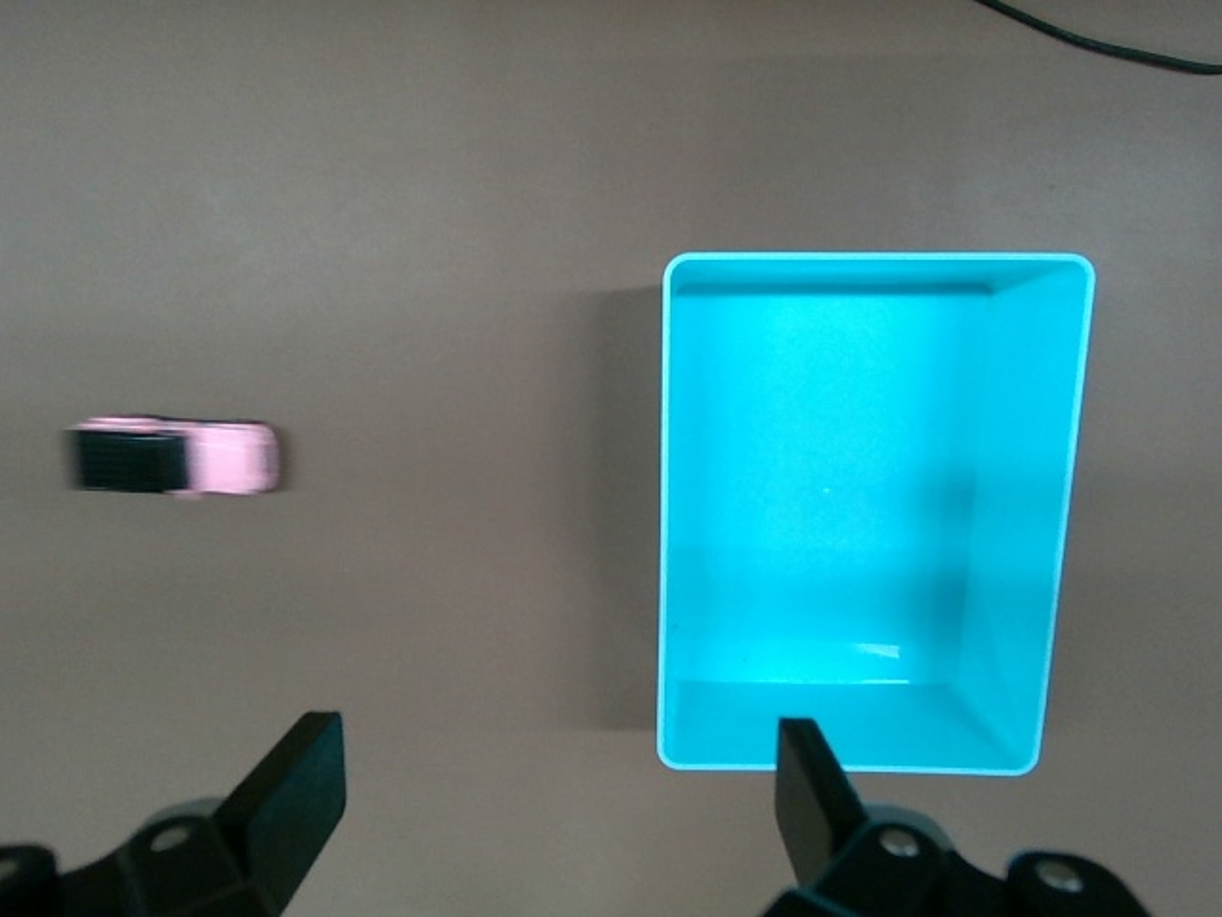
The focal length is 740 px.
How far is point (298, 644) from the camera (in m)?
0.53
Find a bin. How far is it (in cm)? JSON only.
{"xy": [682, 516], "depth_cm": 49.3}
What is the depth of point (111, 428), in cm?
48.3
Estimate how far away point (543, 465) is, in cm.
49.3
